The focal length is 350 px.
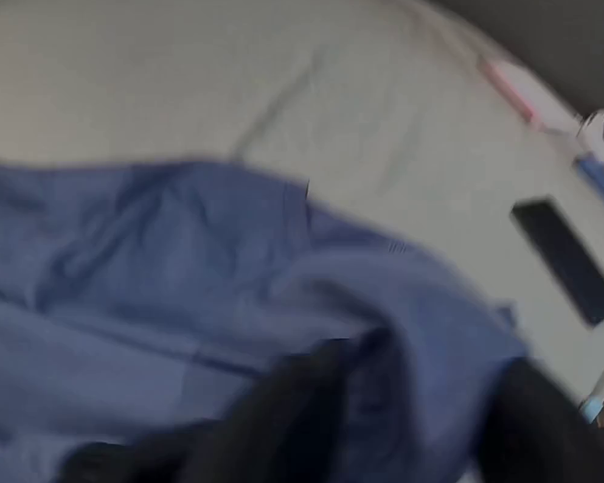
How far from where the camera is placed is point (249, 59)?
1.357ft

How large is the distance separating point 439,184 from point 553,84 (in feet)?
1.619

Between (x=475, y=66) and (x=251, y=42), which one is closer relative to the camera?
(x=251, y=42)

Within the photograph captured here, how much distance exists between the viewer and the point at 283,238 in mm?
237

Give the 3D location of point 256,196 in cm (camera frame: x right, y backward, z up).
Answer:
(-3.4, -25.6, 3.2)

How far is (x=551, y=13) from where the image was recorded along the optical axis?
463 millimetres

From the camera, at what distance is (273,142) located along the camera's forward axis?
326 millimetres

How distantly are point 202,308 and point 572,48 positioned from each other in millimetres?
753

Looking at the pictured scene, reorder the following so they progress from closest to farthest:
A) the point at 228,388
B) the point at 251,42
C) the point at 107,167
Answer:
the point at 228,388, the point at 107,167, the point at 251,42

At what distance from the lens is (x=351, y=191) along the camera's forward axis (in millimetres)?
305

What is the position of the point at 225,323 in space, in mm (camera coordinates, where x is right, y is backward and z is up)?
(-47, -205, -49)

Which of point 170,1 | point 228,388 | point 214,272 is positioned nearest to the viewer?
point 228,388

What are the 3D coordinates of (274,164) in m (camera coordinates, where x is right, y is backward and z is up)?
(-0.027, -0.309, 0.068)

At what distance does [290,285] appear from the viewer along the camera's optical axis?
20.6cm

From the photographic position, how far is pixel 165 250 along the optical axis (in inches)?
9.18

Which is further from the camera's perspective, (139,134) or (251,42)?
(251,42)

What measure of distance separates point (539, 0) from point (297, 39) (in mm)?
525

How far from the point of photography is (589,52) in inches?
16.72

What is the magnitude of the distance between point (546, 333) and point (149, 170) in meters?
0.360

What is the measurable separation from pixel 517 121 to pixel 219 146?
1.446ft

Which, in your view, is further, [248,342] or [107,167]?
[107,167]

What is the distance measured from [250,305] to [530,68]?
0.743 m

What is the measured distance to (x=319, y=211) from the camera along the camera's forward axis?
0.826ft
